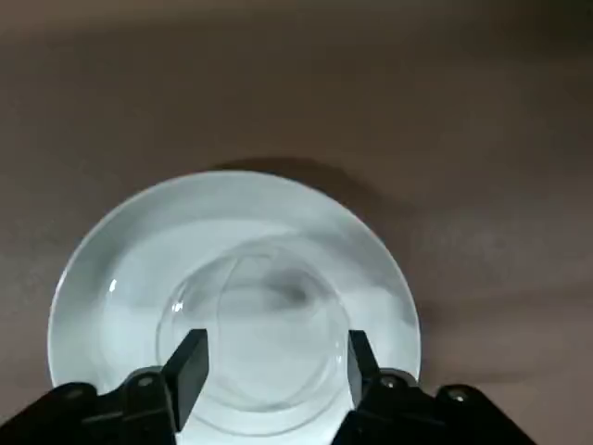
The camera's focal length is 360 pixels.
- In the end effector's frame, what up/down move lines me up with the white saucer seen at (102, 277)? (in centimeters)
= up 2.1
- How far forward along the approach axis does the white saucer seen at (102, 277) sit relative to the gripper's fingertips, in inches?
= 1.2
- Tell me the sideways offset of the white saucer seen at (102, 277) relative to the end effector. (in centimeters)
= left 9.3
